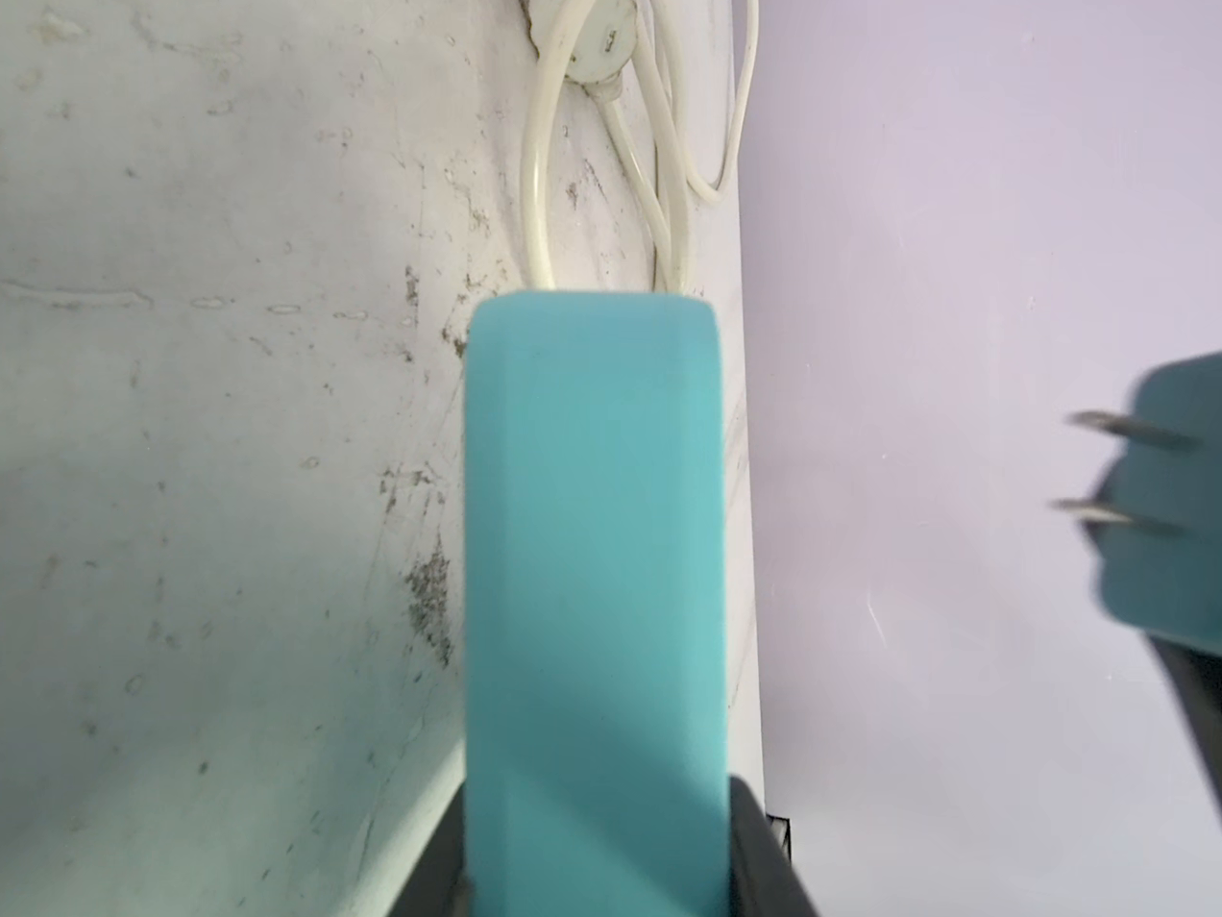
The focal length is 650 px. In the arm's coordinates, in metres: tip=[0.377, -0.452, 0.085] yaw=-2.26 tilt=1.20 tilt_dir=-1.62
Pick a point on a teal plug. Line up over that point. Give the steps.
Teal plug: at (1195, 500)
Going straight down, the gripper lands at: (284, 761)
Error right in the picture ~ 0.036 m
Error up in the picture ~ 0.043 m
Picture right, in the arm's axes = (cos(yaw), sin(yaw)) = (cos(-2.26), sin(-2.26)) = (-0.636, -0.772)
Picture up, in the arm's axes = (-sin(yaw), cos(yaw)) = (0.772, -0.636)
Move = error right * picture right + error up * picture up = 0.036 * (-0.636, -0.772) + 0.043 * (0.772, -0.636) = (0.010, -0.055) m
Target = tip + move = (0.377, -0.452) + (0.010, -0.055) = (0.387, -0.507) m
Length of the move = sqrt(0.010**2 + (-0.055)**2) = 0.056 m
Lined up before the move (within 0.02 m)? 0.056 >= 0.02, so no
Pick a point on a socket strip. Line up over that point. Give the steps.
Socket strip: at (610, 40)
Going straight down, the gripper lands at: (284, 761)
Error right in the picture ~ 0.080 m
Error up in the picture ~ 0.183 m
Picture right, in the arm's axes = (cos(yaw), sin(yaw)) = (cos(-2.26), sin(-2.26)) = (-0.636, -0.772)
Picture up, in the arm's axes = (-sin(yaw), cos(yaw)) = (0.772, -0.636)
Move = error right * picture right + error up * picture up = 0.080 * (-0.636, -0.772) + 0.183 * (0.772, -0.636) = (0.090, -0.178) m
Target = tip + move = (0.377, -0.452) + (0.090, -0.178) = (0.467, -0.630) m
Length of the move = sqrt(0.090**2 + (-0.178)**2) = 0.199 m
Lined up before the move (within 0.02 m)? 0.199 >= 0.02, so no
